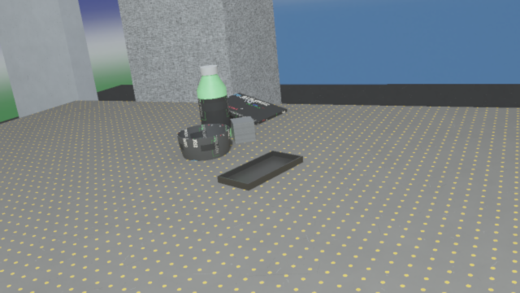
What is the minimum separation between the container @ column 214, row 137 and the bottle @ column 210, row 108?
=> 2.2 cm
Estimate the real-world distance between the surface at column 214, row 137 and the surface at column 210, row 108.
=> 10.5 cm
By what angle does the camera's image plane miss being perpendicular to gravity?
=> 72 degrees
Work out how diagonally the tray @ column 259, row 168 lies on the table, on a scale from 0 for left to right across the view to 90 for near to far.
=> 49 degrees
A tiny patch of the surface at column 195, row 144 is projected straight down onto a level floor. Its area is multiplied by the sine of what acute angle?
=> 4 degrees
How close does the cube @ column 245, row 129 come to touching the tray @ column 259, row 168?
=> 9.4 cm
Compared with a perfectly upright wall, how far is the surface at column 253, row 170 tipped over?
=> 89 degrees
